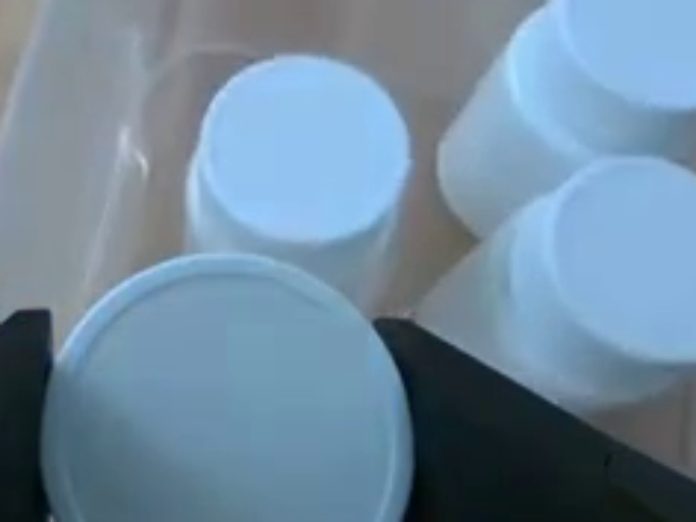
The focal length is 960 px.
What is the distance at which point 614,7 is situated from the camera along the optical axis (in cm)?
18.3

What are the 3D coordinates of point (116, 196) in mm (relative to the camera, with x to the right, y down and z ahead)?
(-58, -16, 232)

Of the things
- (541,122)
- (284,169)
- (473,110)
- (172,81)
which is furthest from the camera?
(172,81)

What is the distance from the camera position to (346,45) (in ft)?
0.84

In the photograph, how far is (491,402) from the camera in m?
0.09

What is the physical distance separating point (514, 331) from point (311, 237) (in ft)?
0.14

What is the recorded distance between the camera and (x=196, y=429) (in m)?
0.09

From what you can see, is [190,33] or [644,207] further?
[190,33]

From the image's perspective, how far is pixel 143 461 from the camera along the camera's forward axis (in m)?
0.09

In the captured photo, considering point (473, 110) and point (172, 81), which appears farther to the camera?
point (172, 81)

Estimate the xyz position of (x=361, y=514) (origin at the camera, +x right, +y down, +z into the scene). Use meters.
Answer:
(0.001, 0.023, 0.089)

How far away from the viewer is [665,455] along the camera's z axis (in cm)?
23.8

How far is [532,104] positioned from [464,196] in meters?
0.04

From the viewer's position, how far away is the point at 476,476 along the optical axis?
0.280ft

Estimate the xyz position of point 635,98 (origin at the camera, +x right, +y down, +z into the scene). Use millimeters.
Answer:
(48, -28, 176)

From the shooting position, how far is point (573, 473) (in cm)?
7.6

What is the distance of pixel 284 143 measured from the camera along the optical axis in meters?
0.16

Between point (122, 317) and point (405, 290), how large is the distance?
5.98 inches

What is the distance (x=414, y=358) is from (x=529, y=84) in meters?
0.11

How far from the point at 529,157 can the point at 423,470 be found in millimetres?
118

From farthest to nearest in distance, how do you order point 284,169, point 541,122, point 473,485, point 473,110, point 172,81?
point 172,81
point 473,110
point 541,122
point 284,169
point 473,485

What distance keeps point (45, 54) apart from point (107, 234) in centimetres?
5.4
